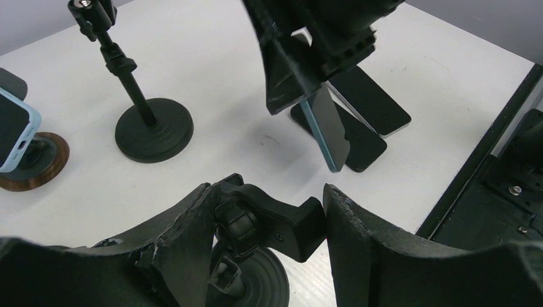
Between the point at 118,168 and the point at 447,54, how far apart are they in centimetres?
61.5

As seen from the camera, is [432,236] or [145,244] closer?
[145,244]

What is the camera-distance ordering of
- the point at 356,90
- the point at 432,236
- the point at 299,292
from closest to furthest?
the point at 299,292 < the point at 432,236 < the point at 356,90

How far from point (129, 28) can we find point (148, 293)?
620 millimetres

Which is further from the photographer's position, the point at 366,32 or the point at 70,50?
the point at 70,50

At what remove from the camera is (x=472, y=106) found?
466mm

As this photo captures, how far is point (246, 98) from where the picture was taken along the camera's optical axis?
461mm

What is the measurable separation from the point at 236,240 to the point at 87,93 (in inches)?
18.30

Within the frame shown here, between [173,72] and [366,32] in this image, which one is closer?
[366,32]

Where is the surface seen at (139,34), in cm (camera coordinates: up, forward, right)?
(23.8, 53.9, -26.7)

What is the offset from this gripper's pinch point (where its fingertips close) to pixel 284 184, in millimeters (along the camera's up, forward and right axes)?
(-20, 232, 14)

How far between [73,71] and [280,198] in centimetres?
42.8

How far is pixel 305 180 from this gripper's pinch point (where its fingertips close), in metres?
0.240

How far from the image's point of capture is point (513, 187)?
0.381 meters

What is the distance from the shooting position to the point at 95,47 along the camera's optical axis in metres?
0.515

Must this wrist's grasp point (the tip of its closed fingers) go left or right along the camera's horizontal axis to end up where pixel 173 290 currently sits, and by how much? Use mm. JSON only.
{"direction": "left", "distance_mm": 27}

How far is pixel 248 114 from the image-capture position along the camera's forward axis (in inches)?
17.47

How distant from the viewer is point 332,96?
46.9 centimetres

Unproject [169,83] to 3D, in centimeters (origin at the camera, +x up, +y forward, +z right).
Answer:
(12.5, 47.3, -18.1)

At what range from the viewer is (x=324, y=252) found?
33.6 centimetres

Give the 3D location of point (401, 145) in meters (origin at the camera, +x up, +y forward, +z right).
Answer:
(0.016, 0.420, 0.190)

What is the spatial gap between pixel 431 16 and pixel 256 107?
0.458 m

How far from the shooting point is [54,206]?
35.5cm

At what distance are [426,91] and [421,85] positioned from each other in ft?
0.047

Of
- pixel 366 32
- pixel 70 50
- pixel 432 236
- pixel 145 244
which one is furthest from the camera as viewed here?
pixel 70 50

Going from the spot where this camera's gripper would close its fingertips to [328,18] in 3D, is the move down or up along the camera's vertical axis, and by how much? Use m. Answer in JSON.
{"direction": "up", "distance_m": 0.127}

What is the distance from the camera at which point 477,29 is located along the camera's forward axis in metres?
0.610
